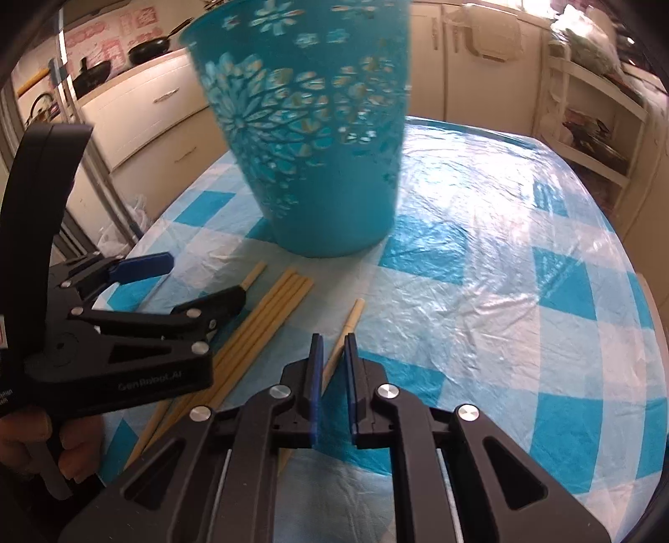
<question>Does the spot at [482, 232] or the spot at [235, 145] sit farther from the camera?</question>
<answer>The spot at [482, 232]</answer>
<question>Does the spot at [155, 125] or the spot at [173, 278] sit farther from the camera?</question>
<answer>The spot at [155, 125]</answer>
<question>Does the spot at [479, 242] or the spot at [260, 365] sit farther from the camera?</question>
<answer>The spot at [479, 242]</answer>
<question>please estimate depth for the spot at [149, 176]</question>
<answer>843 mm</answer>
